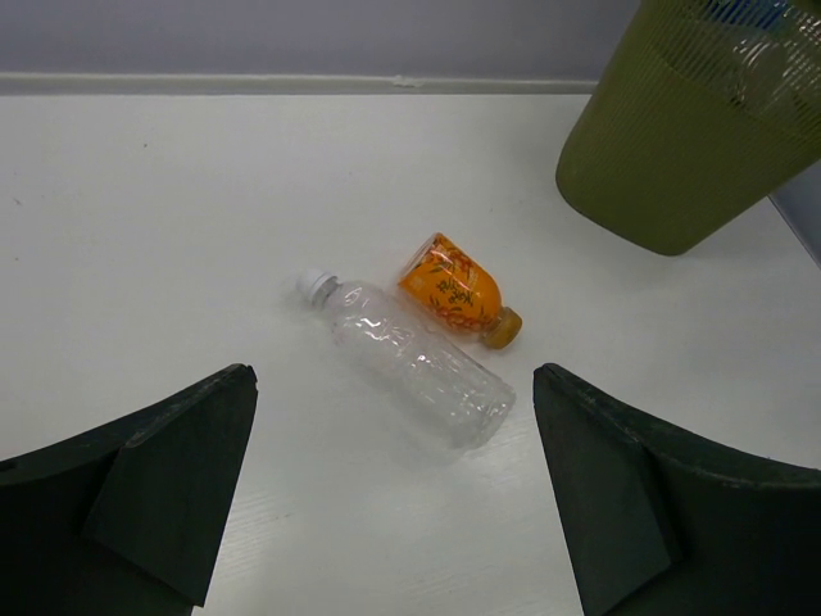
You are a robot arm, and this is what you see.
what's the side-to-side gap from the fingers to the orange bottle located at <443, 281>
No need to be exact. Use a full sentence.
The left/right gap between the gripper fingers and the orange bottle located at <443, 281> measures 3 centimeters right.
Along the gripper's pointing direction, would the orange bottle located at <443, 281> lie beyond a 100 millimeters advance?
Yes
